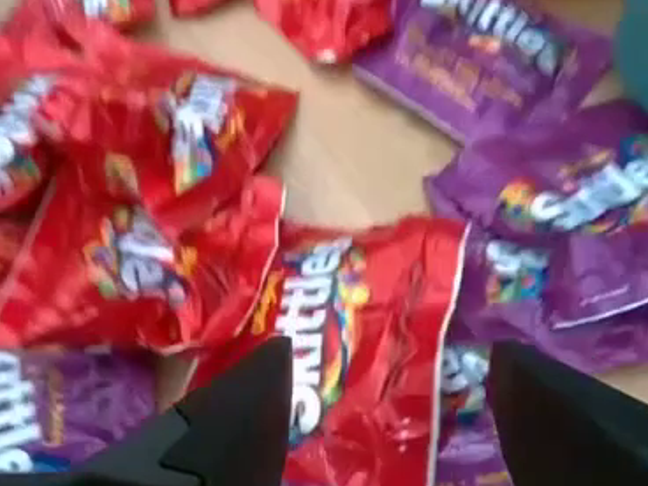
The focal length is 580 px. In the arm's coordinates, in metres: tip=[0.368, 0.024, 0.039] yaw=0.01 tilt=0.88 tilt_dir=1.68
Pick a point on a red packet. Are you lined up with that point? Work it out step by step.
Red packet: pixel (358, 351)
Where the gripper would land if lowered vertically: (400, 383)
Error right in the picture ≈ -0.010 m
Error up in the picture ≈ 0.008 m
Picture right, in the arm's axes = (cos(yaw), sin(yaw)) = (cos(0.01), sin(0.01)) = (1.000, 0.010)
Picture up, in the arm's axes = (-sin(yaw), cos(yaw)) = (-0.010, 1.000)
Move = error right × picture right + error up × picture up = -0.010 × (1.000, 0.010) + 0.008 × (-0.010, 1.000) = (-0.010, 0.008) m
Goal = tip + move = (0.368, 0.024) + (-0.010, 0.008) = (0.358, 0.032) m
Distance to move = √((-0.010)² + 0.008²) = 0.013 m
Lined up (within 0.02 m)? 0.013 < 0.02, so yes
